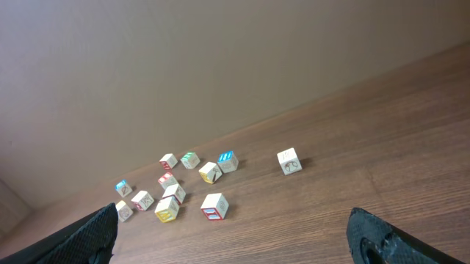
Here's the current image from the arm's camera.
Relative to the jaws, the side-to-side position of the blue-faced cube at column 228, row 161 is 12 millimeters to the left.
Along the gripper's pointing direction, the blue-faced cube at column 228, row 161 lies ahead of the fingertips by 334 millimeters.
The horizontal offset in the image from the tool tip to the shell-and-W cube at column 211, row 173 is 45 millimeters to the left.
The gripper's remaining advance to be level with the cream cube at column 289, row 161 is 259 millimeters.
The side offset from the fingertips to the cream cube at column 289, row 161 works out to 90 millimeters to the right.
Measured sideways from the fingers, the position of the yellow-faced cube at column 167, row 209 is 119 millimeters to the left.
The approach-axis offset between the TCP and the shell-and-W cube at column 211, row 173 is 324 millimeters.
